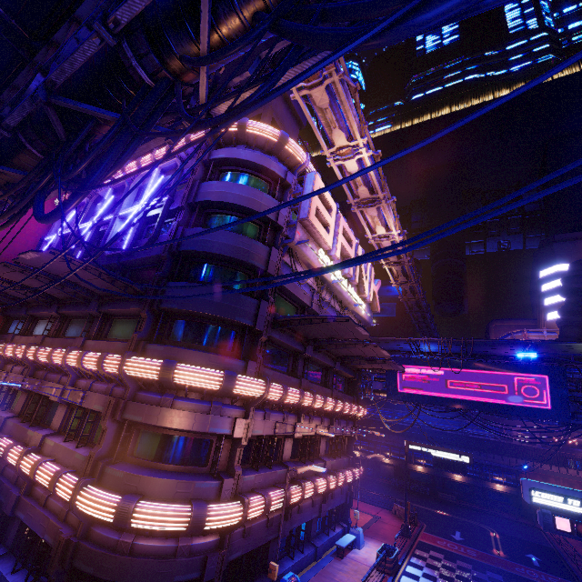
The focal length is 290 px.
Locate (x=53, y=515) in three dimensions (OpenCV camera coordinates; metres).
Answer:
(-9.60, 9.05, 11.74)

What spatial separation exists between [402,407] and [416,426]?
44.7ft

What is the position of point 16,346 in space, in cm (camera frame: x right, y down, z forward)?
(-1706, 348, 1811)

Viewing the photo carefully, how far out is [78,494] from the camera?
34.1ft

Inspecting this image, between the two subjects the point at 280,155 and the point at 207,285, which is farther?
the point at 280,155

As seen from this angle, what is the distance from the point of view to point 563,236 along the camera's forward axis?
4862cm

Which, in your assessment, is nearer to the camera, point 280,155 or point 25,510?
point 25,510

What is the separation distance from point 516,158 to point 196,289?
8679 cm

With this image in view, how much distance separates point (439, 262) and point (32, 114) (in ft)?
246

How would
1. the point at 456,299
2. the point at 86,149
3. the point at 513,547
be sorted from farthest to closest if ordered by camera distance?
1. the point at 456,299
2. the point at 513,547
3. the point at 86,149

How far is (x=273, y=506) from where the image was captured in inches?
517

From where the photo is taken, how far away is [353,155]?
18391 mm

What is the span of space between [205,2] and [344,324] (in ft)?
40.1

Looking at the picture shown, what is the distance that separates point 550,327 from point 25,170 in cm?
6218

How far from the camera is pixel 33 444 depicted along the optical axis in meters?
13.8

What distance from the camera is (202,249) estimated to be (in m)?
14.1

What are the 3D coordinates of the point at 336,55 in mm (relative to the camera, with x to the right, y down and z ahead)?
(419, -2195, 2707)

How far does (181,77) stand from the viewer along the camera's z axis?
19.0ft

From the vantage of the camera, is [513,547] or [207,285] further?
[513,547]

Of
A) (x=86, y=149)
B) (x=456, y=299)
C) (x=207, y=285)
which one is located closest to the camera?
(x=207, y=285)

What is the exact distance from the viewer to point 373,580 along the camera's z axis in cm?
1563

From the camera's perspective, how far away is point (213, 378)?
458 inches

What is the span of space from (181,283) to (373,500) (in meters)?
35.5
